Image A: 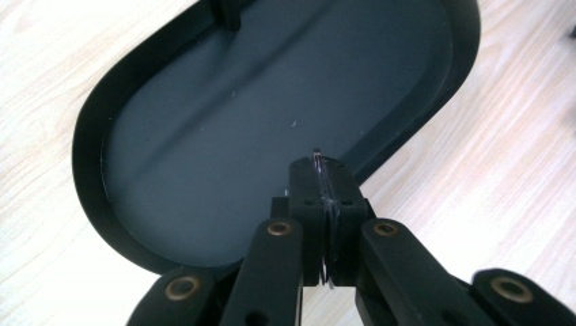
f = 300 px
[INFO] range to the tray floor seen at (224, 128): 209 millimetres
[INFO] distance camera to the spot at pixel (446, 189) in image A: 222 millimetres
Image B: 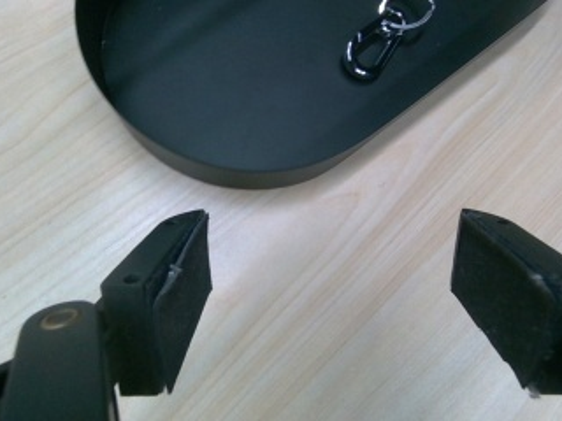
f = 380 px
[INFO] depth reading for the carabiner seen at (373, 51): 211 millimetres
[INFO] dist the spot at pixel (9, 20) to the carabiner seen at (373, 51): 188 millimetres
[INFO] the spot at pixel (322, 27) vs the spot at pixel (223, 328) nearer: the spot at pixel (223, 328)
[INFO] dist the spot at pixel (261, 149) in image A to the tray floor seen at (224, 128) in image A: 30 millimetres
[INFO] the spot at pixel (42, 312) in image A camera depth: 182 millimetres
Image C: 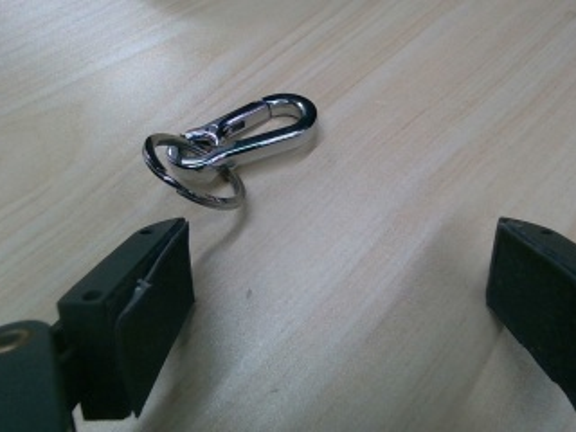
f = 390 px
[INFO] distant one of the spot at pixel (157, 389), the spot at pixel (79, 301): the spot at pixel (157, 389)
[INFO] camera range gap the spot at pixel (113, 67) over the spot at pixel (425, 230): 35 millimetres
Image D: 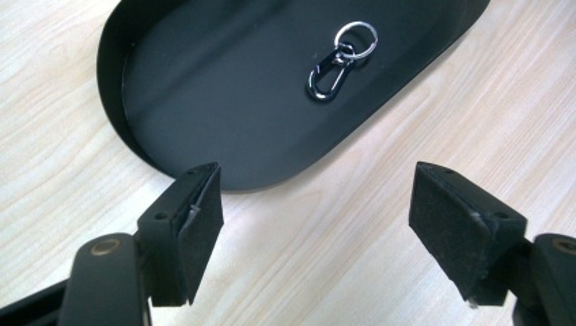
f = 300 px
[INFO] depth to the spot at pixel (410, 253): 195 millimetres
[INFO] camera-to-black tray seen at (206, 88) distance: 202 millimetres
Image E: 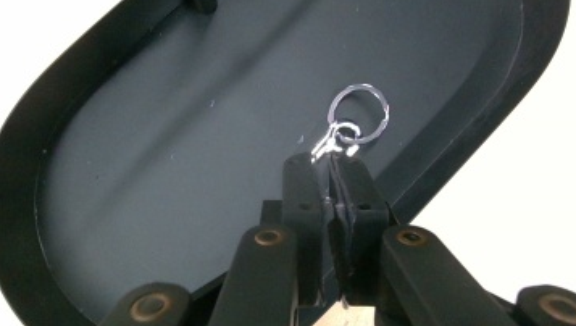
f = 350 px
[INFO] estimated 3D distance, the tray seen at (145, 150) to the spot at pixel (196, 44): 61 millimetres
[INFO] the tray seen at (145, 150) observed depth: 174 millimetres
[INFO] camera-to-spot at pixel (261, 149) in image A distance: 210 millimetres
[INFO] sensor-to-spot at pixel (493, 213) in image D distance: 68 millimetres
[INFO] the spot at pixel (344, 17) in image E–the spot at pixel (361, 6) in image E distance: 11 millimetres
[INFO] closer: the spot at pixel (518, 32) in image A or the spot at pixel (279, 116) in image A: the spot at pixel (279, 116) in image A
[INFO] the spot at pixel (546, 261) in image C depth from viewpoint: 70 millimetres
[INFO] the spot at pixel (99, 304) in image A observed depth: 186 millimetres
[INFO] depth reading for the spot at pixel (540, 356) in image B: 68 millimetres
